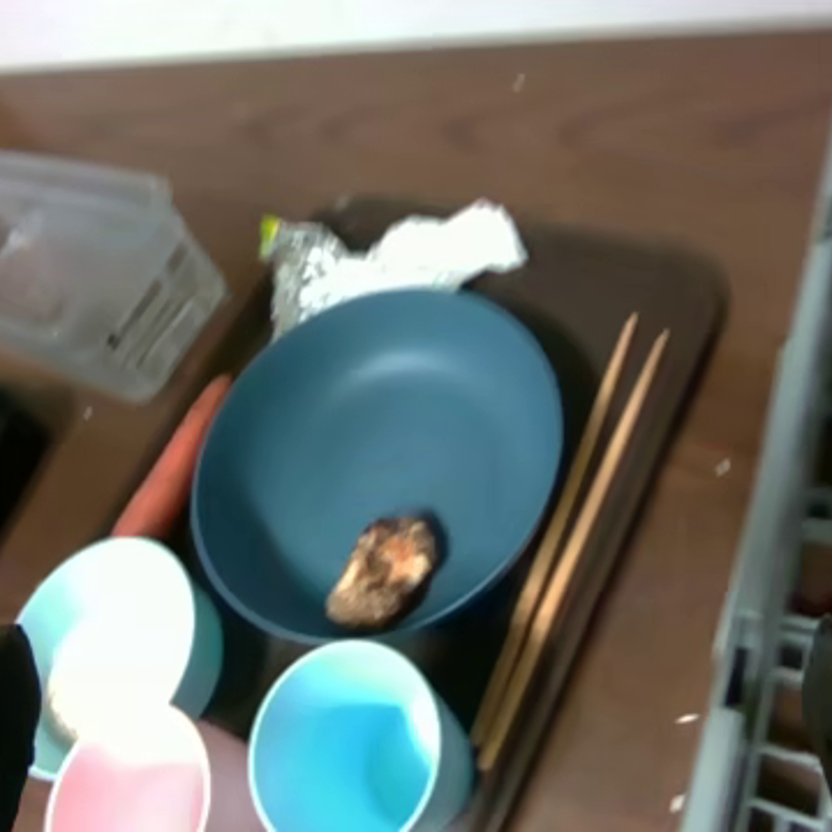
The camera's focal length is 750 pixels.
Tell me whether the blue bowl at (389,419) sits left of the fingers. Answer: yes
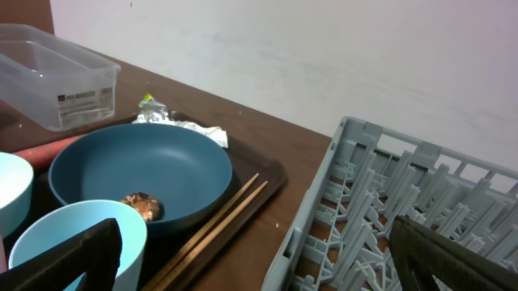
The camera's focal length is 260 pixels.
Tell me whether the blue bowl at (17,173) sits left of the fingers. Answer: yes
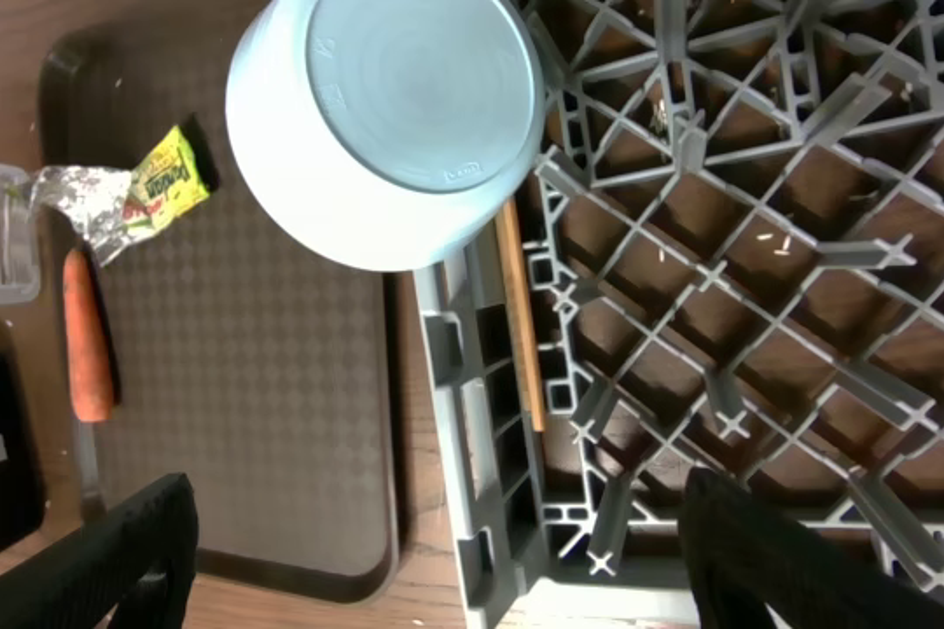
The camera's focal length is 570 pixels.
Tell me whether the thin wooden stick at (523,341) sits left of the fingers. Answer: no
